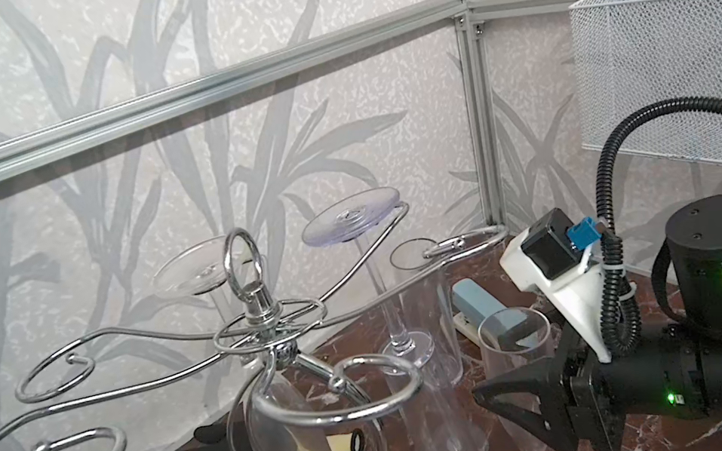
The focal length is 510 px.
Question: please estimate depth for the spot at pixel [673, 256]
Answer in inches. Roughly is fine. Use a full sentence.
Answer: Measured from the camera, the spot at pixel [673, 256] is 11 inches away.

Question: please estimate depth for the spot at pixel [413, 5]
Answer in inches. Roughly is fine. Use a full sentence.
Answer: Measured from the camera, the spot at pixel [413, 5] is 31 inches away.

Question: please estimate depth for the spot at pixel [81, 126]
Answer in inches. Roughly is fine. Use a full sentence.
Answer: Measured from the camera, the spot at pixel [81, 126] is 21 inches away.

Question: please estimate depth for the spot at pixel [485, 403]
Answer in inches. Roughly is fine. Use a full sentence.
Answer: Measured from the camera, the spot at pixel [485, 403] is 15 inches away.

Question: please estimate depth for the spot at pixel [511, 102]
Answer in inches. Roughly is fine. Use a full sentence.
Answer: Measured from the camera, the spot at pixel [511, 102] is 35 inches away.

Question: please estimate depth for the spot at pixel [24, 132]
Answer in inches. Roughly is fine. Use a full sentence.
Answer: Measured from the camera, the spot at pixel [24, 132] is 22 inches away.

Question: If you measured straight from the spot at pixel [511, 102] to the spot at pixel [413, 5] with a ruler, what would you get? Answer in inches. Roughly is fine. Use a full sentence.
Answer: Between the spot at pixel [511, 102] and the spot at pixel [413, 5], the distance is 9 inches.

